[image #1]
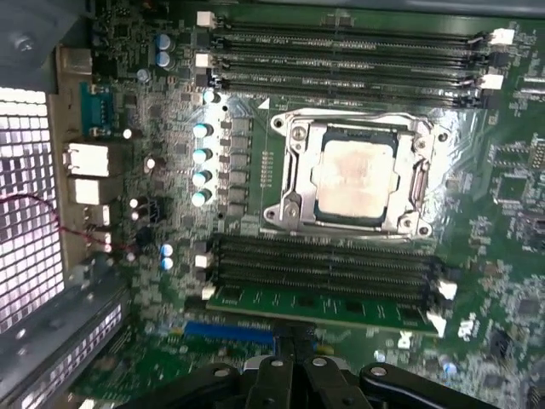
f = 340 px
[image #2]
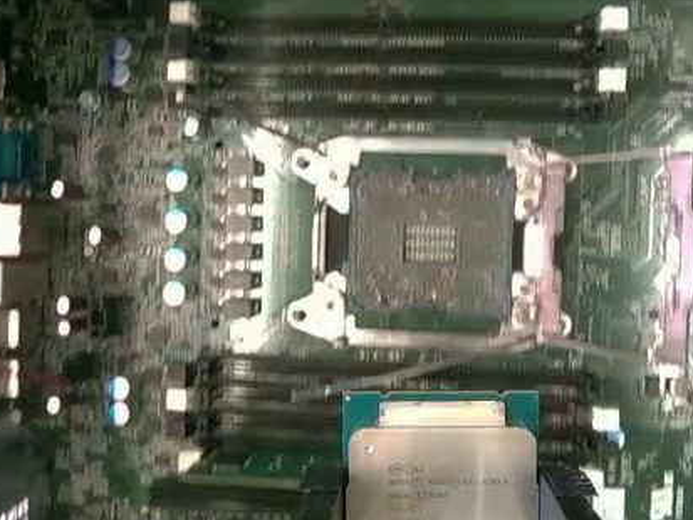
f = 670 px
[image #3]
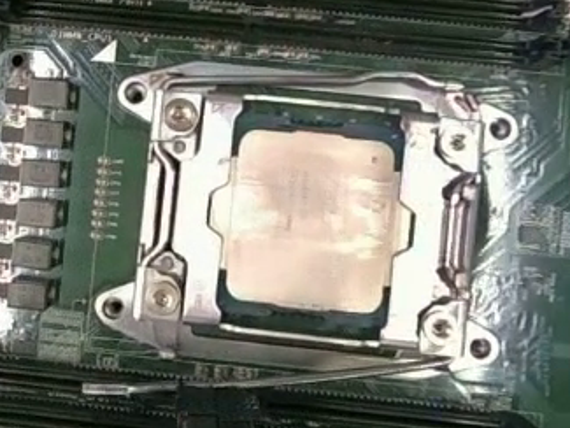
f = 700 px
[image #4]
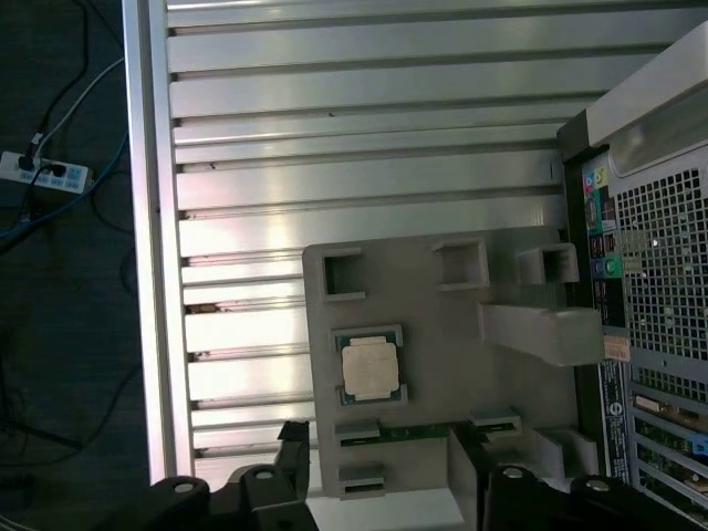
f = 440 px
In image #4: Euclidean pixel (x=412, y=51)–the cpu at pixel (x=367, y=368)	271mm
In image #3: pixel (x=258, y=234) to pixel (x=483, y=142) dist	63mm
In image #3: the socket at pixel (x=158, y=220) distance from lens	177mm
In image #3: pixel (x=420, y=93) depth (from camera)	184mm
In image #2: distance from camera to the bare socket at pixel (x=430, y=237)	239mm
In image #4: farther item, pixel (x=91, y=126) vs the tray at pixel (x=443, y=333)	pixel (x=91, y=126)
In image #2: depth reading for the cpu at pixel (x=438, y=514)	145mm
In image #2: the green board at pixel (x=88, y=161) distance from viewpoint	258mm
